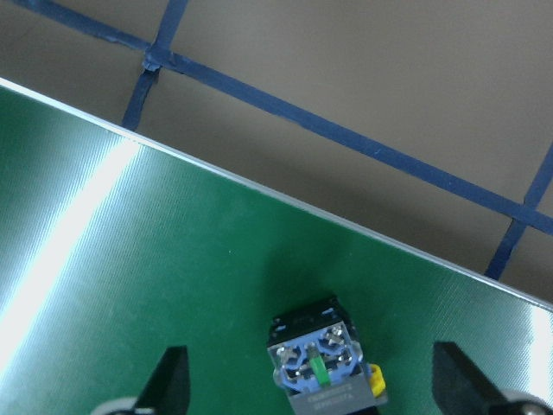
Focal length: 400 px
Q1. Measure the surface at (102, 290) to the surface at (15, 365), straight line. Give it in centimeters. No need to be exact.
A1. 6

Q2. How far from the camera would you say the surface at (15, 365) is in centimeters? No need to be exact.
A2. 18

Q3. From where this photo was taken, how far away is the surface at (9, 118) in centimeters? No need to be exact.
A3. 17

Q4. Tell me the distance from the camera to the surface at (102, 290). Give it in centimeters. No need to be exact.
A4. 18

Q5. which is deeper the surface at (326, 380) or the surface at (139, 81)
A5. surface at (139, 81)

